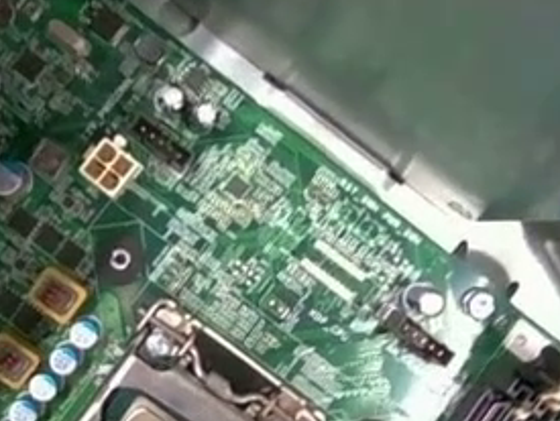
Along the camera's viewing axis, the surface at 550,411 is 0.188 metres out.
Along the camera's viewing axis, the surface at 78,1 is 0.191 metres out.
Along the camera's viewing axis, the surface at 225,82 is 0.195 metres out.
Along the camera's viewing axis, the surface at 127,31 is 0.192 metres out.
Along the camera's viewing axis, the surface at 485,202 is 0.177 metres out.
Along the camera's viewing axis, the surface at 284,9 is 0.154 metres out.
